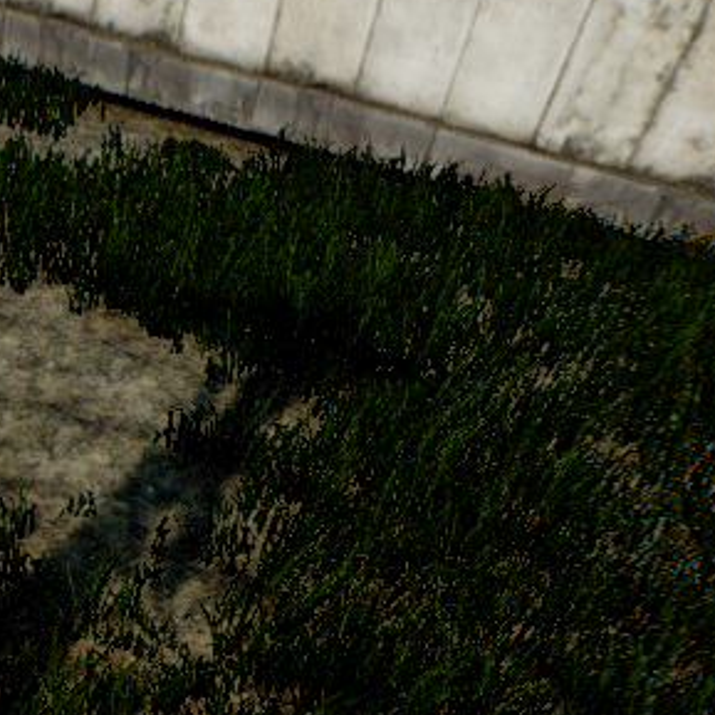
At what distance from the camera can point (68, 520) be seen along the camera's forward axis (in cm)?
379

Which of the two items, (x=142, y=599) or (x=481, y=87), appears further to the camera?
(x=481, y=87)

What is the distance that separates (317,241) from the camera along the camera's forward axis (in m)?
7.41

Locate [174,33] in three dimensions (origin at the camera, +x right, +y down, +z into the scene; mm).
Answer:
(-2568, -4219, 11394)

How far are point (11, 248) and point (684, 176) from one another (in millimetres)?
8990

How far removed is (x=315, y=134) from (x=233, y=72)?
53.7 inches

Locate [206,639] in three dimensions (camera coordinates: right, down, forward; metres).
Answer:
(-0.68, 1.28, 3.38)

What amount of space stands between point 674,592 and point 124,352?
3686 millimetres

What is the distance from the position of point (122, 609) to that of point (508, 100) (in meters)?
9.76

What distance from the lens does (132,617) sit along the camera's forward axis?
3322 millimetres

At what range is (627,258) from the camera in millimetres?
10226

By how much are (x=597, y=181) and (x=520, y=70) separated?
175 cm

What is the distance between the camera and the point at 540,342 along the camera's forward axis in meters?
7.34

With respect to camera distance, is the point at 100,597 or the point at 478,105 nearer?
the point at 100,597

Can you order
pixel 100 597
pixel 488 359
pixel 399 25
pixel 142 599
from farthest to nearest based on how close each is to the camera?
pixel 399 25 > pixel 488 359 > pixel 142 599 > pixel 100 597

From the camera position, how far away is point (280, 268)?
22.2ft

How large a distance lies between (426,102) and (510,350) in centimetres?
553

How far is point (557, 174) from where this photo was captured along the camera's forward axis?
11876mm

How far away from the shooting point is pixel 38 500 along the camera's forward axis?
3.85 meters

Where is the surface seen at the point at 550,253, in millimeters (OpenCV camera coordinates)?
(2166, -1100, 10567)

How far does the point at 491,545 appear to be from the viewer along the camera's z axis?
4.48 m

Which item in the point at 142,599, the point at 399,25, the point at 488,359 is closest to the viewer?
the point at 142,599
